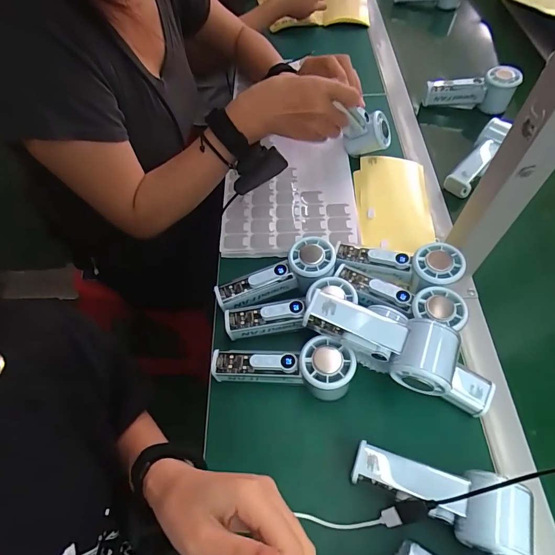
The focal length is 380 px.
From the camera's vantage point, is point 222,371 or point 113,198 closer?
point 222,371

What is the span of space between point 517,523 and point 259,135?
0.46 metres

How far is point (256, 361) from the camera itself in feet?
1.33

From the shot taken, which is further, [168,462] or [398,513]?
[398,513]

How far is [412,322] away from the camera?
0.38 metres

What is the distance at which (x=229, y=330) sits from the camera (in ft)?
1.45

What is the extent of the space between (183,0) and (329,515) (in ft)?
2.40

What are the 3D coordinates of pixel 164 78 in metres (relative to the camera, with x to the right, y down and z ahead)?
(-0.155, -0.273, 0.519)

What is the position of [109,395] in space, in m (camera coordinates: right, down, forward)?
(-0.140, 0.099, 0.316)

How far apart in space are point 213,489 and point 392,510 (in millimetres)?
196

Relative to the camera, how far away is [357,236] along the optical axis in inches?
21.26

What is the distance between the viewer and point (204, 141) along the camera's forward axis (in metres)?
0.45

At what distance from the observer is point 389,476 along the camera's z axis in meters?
0.35

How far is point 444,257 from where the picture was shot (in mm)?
457

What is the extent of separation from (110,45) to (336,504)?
56.2 cm

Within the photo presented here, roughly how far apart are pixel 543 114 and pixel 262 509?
35.9 cm

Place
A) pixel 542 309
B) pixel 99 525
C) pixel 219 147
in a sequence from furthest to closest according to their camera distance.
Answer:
pixel 542 309 → pixel 219 147 → pixel 99 525

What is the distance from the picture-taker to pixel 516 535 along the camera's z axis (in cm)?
30.6

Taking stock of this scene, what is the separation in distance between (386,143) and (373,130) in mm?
33

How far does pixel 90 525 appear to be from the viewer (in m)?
0.27

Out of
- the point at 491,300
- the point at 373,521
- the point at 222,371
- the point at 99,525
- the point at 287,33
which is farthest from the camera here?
the point at 491,300

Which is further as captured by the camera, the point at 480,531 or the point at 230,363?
the point at 230,363

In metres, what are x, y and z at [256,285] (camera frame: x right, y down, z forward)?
(-0.026, 0.009, 0.461)
